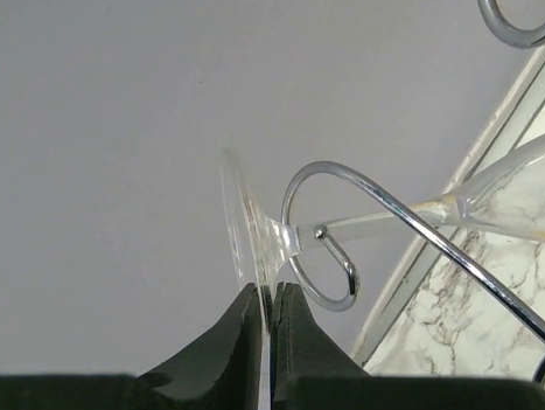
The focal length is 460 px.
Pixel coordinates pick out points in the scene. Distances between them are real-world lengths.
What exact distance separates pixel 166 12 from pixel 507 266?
0.38 meters

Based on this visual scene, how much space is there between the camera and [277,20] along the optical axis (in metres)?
0.33

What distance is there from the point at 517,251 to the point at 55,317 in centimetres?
43.6

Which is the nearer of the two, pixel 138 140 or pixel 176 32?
pixel 176 32

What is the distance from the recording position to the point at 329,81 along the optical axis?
375mm

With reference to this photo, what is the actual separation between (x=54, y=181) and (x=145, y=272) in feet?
0.40

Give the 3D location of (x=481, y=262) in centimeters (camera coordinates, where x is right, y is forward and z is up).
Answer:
(22.0, 46.7, -6.0)

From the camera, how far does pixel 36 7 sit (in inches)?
10.70

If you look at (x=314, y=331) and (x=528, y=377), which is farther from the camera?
(x=528, y=377)

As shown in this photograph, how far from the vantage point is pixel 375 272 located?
56.1cm

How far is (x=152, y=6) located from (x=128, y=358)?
0.34 meters

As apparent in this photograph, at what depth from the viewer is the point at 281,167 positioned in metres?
0.41

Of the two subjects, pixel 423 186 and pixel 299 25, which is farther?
pixel 423 186

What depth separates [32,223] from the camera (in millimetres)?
345

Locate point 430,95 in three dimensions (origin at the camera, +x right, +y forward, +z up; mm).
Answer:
(146, 424, 101)

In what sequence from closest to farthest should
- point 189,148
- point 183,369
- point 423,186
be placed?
point 183,369 → point 189,148 → point 423,186

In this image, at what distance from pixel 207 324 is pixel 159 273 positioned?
10.3cm

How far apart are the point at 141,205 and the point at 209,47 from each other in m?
0.14

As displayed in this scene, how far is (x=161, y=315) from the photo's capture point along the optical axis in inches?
18.13

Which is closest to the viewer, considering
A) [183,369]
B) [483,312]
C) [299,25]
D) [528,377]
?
[183,369]

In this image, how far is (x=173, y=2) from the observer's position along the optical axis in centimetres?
29.8

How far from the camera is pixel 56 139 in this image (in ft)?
1.04

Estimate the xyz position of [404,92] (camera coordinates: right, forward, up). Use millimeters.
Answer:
(118, 411, 100)
